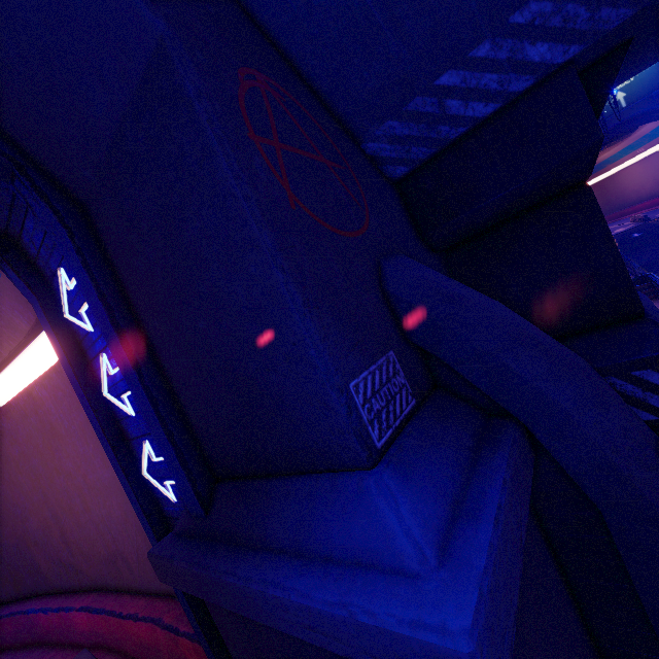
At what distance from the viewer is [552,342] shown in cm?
362

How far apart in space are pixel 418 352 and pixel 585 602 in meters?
3.37

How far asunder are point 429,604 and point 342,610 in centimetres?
65

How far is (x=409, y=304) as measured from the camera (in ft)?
11.8

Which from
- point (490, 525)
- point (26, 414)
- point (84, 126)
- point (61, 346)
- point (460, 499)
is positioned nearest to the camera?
point (490, 525)

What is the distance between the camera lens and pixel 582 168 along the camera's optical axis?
404cm

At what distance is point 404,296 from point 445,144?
2.43 m

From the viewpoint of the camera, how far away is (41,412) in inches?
349

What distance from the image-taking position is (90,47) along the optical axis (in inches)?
111

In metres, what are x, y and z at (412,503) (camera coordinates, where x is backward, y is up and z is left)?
(-2.48, -1.31, -0.62)

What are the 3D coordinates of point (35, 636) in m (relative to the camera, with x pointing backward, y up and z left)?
(-11.07, -10.33, 9.88)

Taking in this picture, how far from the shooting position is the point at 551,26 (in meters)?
3.39

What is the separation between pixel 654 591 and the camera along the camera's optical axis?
308 cm

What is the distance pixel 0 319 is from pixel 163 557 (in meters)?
6.92

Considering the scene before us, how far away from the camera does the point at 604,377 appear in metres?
4.35

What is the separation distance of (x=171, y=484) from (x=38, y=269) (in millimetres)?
4050

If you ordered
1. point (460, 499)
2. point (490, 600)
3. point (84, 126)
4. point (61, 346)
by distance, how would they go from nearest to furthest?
point (490, 600) < point (460, 499) < point (84, 126) < point (61, 346)

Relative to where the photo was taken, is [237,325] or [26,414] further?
[26,414]

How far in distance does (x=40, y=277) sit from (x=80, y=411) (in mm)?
3945

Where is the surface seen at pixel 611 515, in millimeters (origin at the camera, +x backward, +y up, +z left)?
(-3094, -1745, -2644)

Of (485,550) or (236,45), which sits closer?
(485,550)

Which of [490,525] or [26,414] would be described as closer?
[490,525]

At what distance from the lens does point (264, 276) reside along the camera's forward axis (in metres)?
2.71
